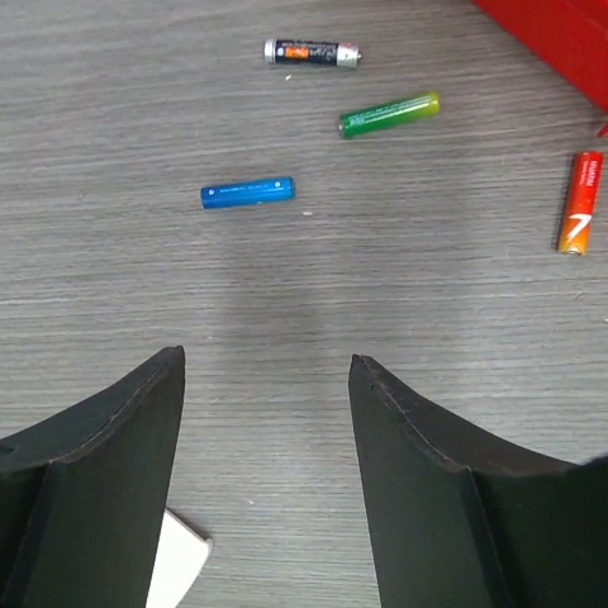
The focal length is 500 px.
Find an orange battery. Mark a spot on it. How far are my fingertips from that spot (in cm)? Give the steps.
Where the fingertips would meet: at (264, 363), depth ≈ 14.9 cm
Orange battery: at (585, 174), depth ≈ 20.6 cm
Forward = object depth - fingertip depth = 20.6 - 14.9 = 5.7 cm
Right of the fingertips ≈ 13.4 cm
Down from the fingertips ≈ -7.2 cm
Straight-line distance = sqrt(forward^2 + right^2 + down^2) = sqrt(5.7^2 + 13.4^2 + (-7.2)^2) = 16.2 cm
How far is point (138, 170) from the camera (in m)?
0.241
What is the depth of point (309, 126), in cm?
22.9
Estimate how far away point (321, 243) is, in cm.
23.0
